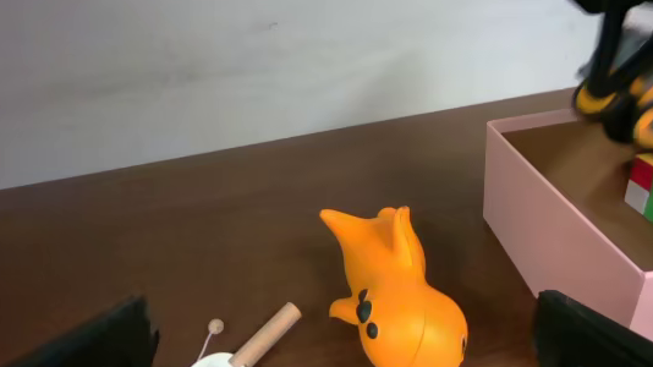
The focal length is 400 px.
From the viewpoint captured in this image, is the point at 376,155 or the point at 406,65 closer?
the point at 376,155

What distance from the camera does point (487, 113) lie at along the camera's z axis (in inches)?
22.85

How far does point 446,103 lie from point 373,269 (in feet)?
1.391

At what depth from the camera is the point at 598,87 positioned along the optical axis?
231 mm

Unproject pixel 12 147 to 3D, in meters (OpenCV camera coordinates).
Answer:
(-0.472, -0.055, 0.619)

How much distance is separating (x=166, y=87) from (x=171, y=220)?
219mm

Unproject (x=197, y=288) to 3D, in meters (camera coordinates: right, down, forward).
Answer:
(-0.116, 0.095, 0.369)

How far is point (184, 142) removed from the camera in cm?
62.6

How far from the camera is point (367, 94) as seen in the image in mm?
605

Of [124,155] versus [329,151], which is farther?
[124,155]

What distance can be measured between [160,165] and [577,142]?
554mm

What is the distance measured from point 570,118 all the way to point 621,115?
0.087m

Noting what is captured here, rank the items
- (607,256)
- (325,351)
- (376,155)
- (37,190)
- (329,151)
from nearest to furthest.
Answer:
(607,256)
(325,351)
(376,155)
(329,151)
(37,190)

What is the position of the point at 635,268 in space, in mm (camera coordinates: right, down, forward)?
(142, 39, 175)

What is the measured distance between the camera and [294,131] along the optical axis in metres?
0.627

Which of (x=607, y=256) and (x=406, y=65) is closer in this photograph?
(x=607, y=256)

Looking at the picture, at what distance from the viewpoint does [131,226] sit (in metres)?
0.483

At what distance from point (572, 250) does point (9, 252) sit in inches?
22.70

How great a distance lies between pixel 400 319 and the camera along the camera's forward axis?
0.731 ft

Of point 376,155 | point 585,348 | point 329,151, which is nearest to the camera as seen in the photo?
point 585,348

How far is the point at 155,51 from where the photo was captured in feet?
1.846

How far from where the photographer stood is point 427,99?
0.613 metres

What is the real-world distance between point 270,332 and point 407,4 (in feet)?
1.542
